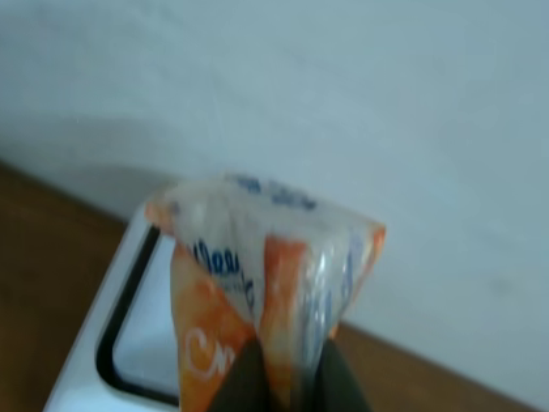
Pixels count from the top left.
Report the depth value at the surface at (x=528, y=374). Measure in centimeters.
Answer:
About 33.1 cm.
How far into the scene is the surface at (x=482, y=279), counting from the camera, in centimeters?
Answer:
About 27.0 cm.
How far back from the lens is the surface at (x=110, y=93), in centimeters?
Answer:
About 23.1 cm.
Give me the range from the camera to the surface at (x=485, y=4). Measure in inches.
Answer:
About 6.5 in.
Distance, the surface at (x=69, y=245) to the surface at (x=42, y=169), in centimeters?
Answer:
About 5.8 cm.
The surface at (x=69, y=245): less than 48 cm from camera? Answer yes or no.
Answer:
Yes.
